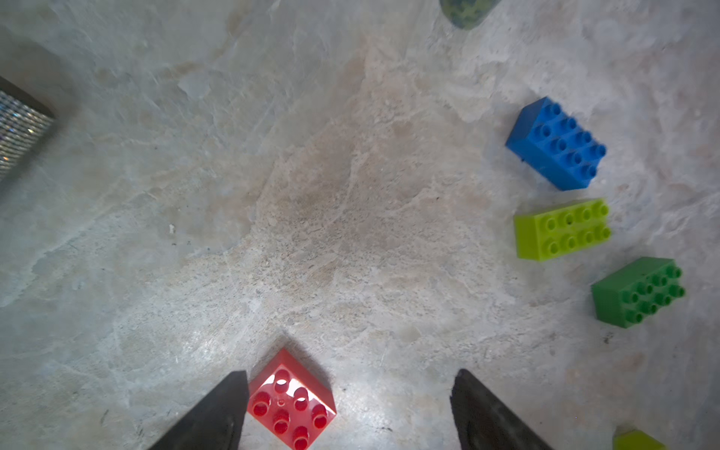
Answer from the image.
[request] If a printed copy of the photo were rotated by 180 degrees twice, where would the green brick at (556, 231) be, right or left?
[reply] Right.
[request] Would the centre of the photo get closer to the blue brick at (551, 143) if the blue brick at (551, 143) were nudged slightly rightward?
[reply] No.
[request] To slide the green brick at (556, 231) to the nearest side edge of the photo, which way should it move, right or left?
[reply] Right.
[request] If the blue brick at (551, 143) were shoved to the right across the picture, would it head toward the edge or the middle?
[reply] The edge.
